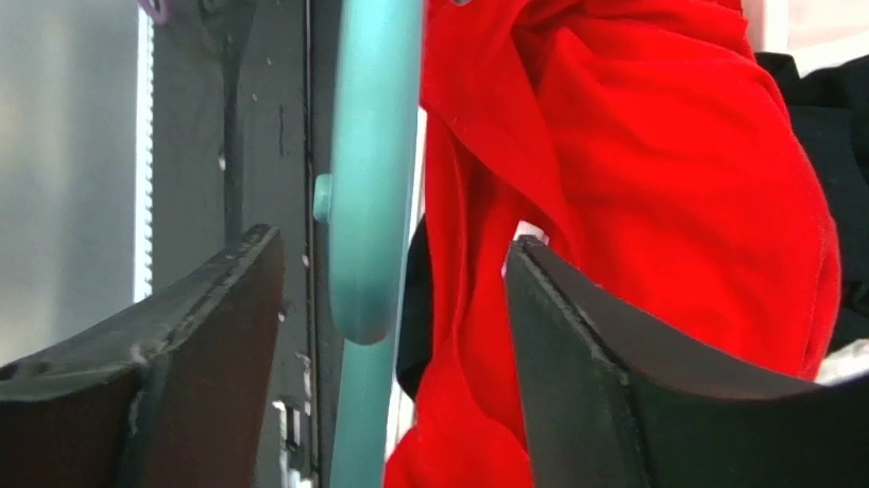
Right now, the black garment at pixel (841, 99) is 0.339 m from the gripper tips.
